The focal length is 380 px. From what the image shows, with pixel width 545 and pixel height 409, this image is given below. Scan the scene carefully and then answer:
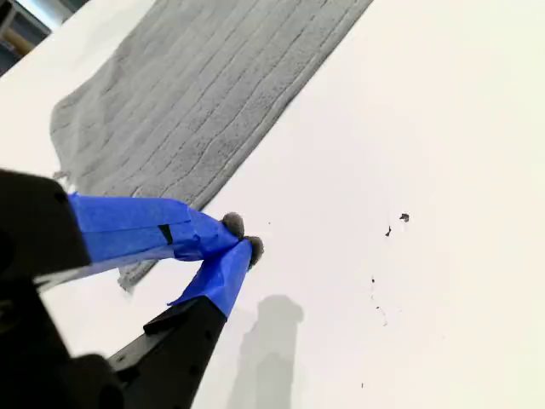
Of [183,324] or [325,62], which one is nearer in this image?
[183,324]

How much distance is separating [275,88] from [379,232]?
12.8 centimetres

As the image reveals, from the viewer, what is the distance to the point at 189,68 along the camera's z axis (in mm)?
323

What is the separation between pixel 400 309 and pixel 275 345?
2.10 inches

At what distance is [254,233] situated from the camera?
19.4 centimetres

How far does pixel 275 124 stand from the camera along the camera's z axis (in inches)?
8.89

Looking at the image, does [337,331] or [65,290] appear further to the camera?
[65,290]

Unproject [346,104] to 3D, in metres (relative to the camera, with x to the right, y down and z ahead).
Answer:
(0.037, -0.052, 0.201)

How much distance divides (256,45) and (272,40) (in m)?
0.01

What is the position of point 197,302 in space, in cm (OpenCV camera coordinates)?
(-2.0, 2.5, 9.9)

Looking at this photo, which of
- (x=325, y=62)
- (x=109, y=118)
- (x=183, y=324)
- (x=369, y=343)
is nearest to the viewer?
(x=183, y=324)

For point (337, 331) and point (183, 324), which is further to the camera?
point (337, 331)

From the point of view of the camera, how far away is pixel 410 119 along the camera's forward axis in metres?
0.17

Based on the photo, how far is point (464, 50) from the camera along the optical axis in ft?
0.57

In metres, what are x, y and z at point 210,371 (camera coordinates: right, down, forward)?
(-0.029, 0.073, 0.170)

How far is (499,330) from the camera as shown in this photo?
0.386ft

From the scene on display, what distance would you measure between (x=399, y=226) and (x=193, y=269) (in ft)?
0.37

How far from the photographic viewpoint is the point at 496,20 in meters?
0.17

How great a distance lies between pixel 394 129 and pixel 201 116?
152 millimetres

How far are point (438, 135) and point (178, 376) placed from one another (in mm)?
135

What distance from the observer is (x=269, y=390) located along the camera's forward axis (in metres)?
0.15

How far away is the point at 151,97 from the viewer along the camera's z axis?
0.34 metres

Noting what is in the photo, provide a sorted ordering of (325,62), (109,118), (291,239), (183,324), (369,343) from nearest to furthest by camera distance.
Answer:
1. (183,324)
2. (369,343)
3. (291,239)
4. (325,62)
5. (109,118)
